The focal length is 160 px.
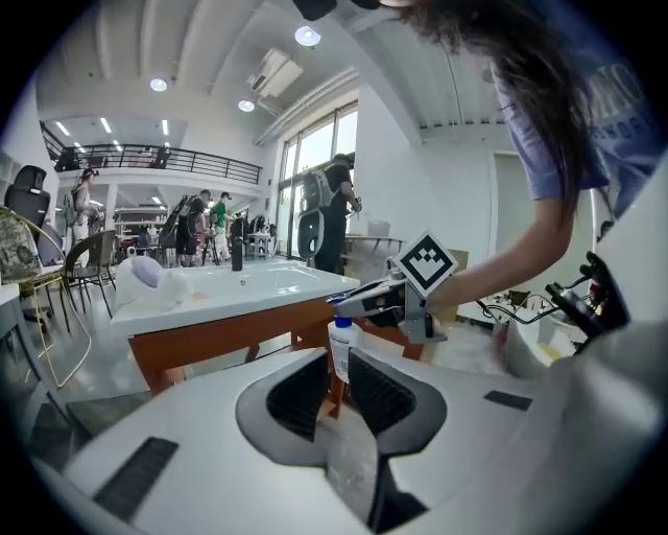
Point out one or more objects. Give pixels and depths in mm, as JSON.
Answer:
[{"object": "white bottle", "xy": [340, 347], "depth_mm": 266}, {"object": "white sink", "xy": [244, 285], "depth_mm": 506}, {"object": "wooden stand", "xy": [224, 335], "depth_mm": 237}]

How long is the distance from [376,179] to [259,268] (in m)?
2.75

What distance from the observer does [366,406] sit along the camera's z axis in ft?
0.26

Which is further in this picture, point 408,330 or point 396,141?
point 396,141

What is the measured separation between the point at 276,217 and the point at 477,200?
549.1 cm

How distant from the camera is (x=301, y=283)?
0.57 meters

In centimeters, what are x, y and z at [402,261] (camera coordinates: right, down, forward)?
(8.5, -1.0, 19.4)

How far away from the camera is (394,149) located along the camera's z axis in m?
2.28

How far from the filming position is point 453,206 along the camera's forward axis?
6.122ft

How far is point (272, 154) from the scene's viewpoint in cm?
486.2

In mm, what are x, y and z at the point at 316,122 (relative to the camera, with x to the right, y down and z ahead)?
(-585, -4456, 3769)

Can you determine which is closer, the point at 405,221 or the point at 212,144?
the point at 405,221

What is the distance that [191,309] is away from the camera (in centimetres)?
19.7

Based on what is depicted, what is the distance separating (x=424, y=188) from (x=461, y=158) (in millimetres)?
746

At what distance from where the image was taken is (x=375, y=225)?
6.867ft

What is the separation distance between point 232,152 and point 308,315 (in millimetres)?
7190

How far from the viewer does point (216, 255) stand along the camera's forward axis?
274.1 centimetres

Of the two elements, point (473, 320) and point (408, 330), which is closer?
point (408, 330)
